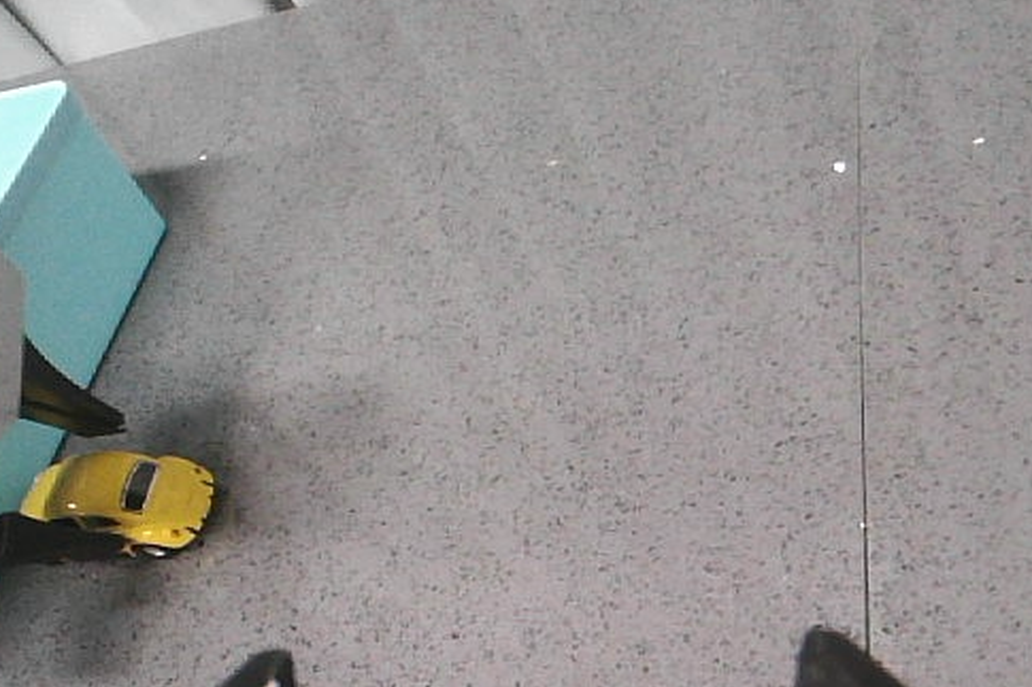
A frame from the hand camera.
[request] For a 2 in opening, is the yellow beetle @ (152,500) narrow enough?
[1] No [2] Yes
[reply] 2
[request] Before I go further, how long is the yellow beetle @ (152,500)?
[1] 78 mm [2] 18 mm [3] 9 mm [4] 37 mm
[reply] 1
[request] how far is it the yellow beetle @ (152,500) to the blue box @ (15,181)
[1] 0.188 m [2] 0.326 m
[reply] 1
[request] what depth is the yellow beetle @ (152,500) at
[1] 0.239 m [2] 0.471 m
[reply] 2
